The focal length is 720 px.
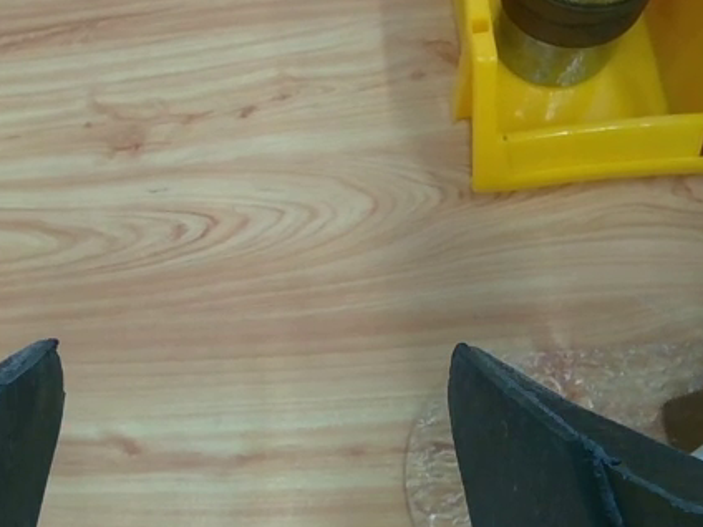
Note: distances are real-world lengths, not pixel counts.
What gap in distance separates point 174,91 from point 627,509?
36.6 centimetres

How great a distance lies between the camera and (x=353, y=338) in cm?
35.8

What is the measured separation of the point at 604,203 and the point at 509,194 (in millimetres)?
46

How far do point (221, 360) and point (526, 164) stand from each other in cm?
17.4

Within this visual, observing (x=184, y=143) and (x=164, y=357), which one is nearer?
(x=164, y=357)

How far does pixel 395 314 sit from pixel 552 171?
0.328ft

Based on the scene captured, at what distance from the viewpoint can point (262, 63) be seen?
406 millimetres

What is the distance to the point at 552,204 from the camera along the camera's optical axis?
14.94 inches

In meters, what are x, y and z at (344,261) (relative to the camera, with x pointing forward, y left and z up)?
(0.370, 0.005, 0.001)

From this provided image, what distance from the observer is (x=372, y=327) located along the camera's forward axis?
1.180ft

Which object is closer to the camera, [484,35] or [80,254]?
[484,35]

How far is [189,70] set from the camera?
0.406 metres

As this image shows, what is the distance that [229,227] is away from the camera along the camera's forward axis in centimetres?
37.6

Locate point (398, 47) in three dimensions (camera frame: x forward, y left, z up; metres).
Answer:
(0.409, -0.025, 0.121)

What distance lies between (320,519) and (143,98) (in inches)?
9.74

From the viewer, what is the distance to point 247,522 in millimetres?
330

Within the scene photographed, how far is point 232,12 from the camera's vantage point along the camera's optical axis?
1.368ft

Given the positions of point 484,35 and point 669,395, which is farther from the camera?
point 669,395

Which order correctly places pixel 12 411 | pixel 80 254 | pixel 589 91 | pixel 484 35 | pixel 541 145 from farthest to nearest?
pixel 589 91 > pixel 80 254 > pixel 541 145 > pixel 484 35 > pixel 12 411

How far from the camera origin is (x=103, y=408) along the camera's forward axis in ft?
1.135

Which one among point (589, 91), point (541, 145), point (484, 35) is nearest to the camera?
point (484, 35)

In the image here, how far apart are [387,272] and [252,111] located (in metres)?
0.118

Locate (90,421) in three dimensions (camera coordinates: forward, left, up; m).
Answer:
(0.344, 0.131, -0.079)
